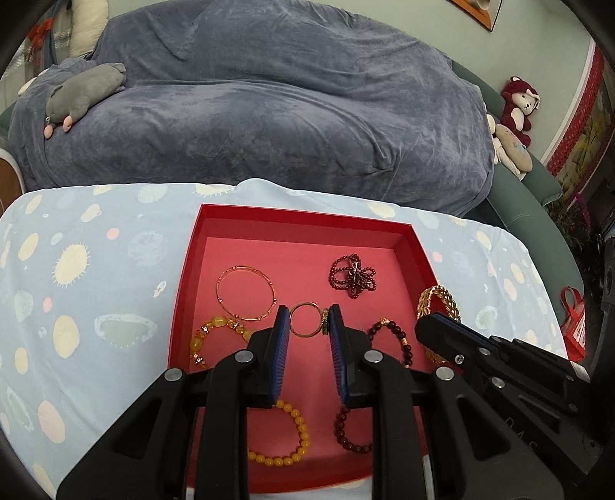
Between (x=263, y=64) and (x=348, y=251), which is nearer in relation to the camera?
(x=348, y=251)

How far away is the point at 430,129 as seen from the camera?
82.4 cm

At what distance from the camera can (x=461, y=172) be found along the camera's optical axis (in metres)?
0.817

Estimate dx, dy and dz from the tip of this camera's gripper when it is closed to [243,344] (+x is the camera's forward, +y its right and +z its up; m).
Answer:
(0.059, -0.056, -0.047)

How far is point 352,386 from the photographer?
0.069 meters

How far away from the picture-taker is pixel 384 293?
0.256 metres

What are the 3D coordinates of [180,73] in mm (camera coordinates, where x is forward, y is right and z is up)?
(728, -576, 797)

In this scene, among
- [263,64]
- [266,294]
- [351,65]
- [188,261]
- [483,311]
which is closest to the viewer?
[188,261]

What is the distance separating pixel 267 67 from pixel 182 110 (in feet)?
1.467

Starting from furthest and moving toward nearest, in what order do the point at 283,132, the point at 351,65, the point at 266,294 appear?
the point at 351,65 → the point at 283,132 → the point at 266,294

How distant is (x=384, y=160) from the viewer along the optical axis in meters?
0.734

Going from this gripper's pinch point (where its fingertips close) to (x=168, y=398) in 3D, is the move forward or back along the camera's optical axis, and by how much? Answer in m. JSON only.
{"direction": "back", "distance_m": 0.077}

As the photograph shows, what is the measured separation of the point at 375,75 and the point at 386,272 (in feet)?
3.403

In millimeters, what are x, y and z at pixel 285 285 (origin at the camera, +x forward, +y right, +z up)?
(236, -23, -36)

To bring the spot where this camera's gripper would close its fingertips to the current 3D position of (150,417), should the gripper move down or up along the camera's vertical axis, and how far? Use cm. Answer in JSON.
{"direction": "down", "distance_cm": 1.7}

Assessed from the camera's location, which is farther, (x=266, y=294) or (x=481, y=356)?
(x=266, y=294)

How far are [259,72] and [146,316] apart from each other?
1004 millimetres

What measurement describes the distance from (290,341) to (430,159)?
855 mm

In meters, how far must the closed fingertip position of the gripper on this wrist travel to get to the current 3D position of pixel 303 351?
0.088

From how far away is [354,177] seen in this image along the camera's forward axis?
2.565 feet

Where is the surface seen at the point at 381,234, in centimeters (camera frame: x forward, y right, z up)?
(27.5, 8.9, 1.9)

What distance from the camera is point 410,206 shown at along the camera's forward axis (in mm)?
899

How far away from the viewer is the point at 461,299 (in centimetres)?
27.7

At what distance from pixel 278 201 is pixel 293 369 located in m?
0.207

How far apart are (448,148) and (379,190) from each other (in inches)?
15.53

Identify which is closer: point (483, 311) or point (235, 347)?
point (235, 347)

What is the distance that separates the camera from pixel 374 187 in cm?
81.3
